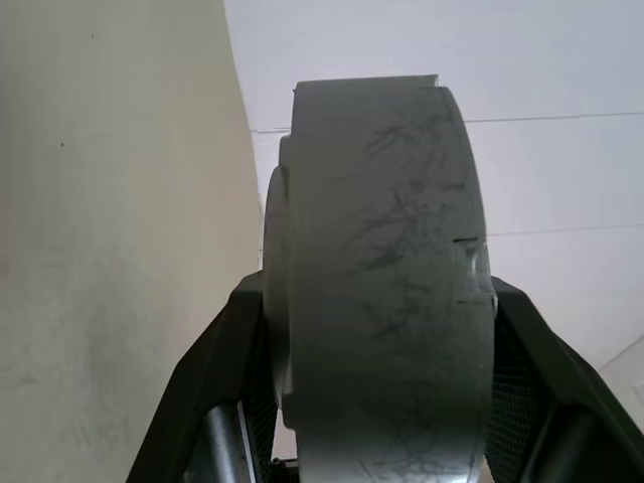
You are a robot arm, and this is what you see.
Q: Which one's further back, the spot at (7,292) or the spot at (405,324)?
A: spot at (7,292)
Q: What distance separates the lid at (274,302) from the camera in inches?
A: 2.8
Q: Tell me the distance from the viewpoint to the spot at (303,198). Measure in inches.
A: 2.6
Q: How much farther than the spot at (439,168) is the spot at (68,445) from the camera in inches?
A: 4.1
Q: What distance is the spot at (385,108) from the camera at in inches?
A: 3.0
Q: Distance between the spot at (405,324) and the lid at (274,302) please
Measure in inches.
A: 0.9
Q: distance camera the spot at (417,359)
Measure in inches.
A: 2.4
